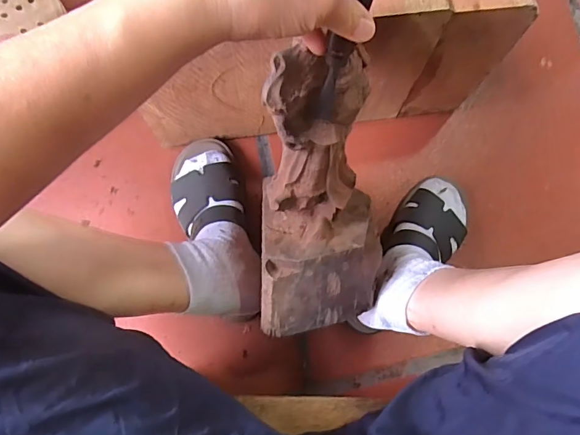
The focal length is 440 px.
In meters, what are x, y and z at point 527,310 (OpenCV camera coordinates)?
(0.173, 0.067, 0.308)

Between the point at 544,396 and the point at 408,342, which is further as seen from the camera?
the point at 408,342

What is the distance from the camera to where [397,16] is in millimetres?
396

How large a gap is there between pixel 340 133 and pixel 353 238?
11.2 cm

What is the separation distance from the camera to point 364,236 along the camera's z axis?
1.437 feet

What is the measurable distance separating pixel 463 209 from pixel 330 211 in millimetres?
235

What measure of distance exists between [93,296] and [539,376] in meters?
0.352

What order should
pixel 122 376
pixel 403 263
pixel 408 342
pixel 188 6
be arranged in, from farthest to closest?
pixel 408 342 > pixel 403 263 > pixel 122 376 > pixel 188 6

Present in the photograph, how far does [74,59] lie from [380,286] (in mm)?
390

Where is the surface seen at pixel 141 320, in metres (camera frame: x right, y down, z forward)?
(-0.190, 0.132, 0.574)

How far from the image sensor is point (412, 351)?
58.4 cm

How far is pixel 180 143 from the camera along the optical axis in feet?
1.922

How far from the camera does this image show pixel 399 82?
20.23 inches

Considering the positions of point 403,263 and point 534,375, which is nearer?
point 534,375

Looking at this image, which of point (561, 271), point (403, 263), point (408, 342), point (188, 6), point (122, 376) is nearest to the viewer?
point (188, 6)

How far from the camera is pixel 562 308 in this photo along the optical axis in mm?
283

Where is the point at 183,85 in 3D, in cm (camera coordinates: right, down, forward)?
(-10.9, -13.5, 45.7)

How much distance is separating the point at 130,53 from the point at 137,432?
27.7cm

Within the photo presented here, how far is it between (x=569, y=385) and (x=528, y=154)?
0.487m

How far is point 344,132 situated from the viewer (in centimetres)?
38.2

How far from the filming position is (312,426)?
461 millimetres

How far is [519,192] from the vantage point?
0.637m

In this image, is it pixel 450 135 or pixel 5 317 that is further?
pixel 450 135
